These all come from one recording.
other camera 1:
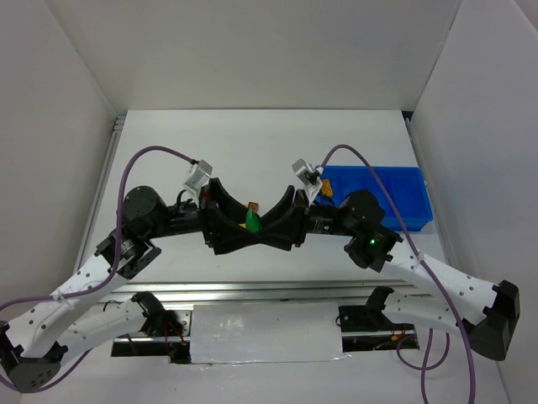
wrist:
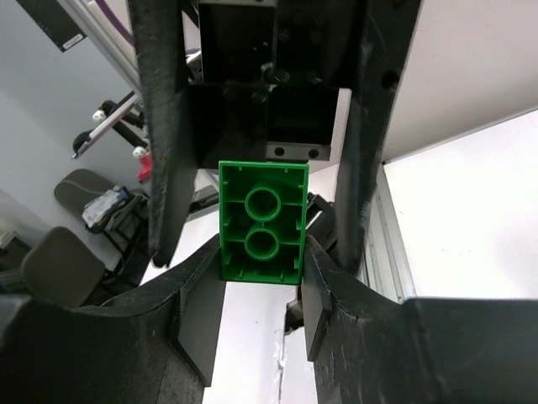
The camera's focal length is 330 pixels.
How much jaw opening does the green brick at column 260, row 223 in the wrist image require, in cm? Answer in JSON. {"answer_cm": 3.1}
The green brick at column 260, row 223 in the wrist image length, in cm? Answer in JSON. {"answer_cm": 4.6}
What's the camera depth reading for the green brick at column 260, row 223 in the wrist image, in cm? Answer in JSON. {"answer_cm": 12.1}
